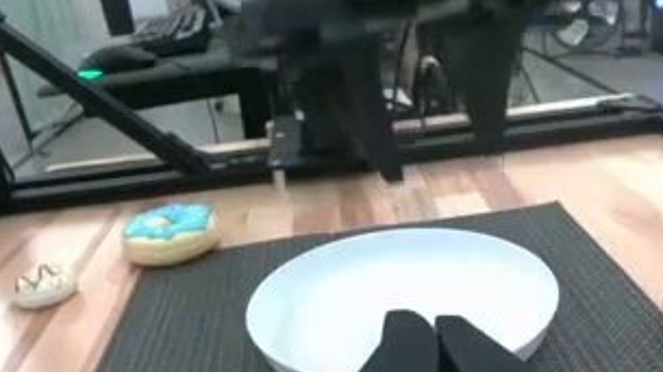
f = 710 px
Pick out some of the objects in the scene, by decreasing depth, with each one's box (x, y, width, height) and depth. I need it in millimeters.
- blue frosted donut: [124, 204, 87, 35]; 597 mm
- white donut: [124, 204, 96, 64]; 574 mm
- white donut: [13, 263, 65, 48]; 534 mm

